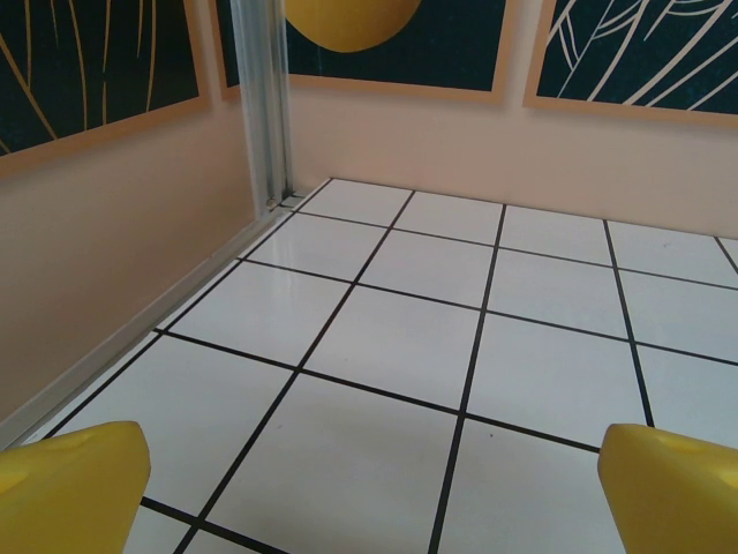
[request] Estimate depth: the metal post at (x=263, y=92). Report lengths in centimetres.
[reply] 48.7 cm
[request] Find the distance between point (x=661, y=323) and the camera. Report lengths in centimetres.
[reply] 32.2 cm
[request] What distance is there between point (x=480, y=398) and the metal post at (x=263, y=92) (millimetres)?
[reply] 393 mm
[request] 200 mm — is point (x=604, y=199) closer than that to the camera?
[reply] no
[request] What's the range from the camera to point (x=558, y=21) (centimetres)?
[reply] 39.4 cm
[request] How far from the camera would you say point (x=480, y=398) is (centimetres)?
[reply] 26.1 cm
